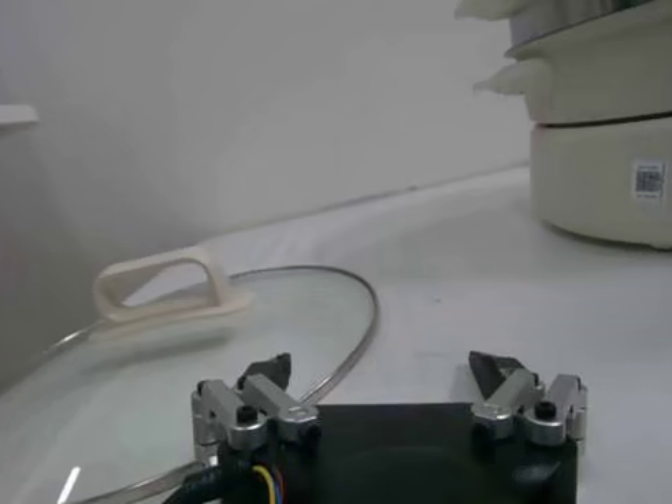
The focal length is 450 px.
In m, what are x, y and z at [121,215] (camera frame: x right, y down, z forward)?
(-0.340, -0.057, 0.730)

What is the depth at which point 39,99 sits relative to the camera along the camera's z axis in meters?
0.677

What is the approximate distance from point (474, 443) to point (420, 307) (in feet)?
0.531

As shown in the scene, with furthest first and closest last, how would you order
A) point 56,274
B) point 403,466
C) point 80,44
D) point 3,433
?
point 56,274, point 80,44, point 3,433, point 403,466

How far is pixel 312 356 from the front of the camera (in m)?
0.274

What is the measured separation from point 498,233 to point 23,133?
2.280ft

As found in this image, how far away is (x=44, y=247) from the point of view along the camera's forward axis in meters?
0.748

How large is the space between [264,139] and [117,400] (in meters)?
0.485

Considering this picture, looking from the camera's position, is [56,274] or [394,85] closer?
[394,85]

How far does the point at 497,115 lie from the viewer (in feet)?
2.198

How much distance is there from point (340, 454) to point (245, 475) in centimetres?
2.9

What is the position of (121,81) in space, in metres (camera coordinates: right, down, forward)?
(-0.310, -0.246, 0.667)

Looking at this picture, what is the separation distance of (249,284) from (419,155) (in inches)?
14.77

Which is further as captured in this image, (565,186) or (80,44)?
(80,44)

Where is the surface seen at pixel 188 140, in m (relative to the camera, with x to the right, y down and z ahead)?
(-0.222, -0.167, 0.691)

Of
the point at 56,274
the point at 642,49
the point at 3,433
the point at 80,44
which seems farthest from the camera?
the point at 56,274

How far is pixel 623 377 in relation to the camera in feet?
0.615

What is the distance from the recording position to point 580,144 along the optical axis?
291mm

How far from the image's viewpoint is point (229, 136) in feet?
2.257

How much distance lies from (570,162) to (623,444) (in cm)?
20.7

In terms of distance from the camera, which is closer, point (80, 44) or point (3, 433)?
point (3, 433)

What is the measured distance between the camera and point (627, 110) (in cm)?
25.7

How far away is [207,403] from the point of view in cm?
18.0
